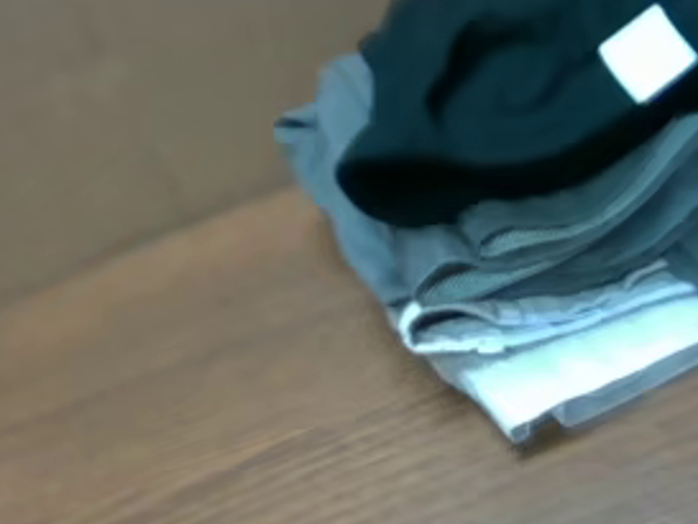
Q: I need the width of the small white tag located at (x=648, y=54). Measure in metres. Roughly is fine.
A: About 0.03 metres, judging by the image.
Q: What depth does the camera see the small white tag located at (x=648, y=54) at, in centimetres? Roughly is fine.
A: The small white tag located at (x=648, y=54) sits about 32 centimetres away.
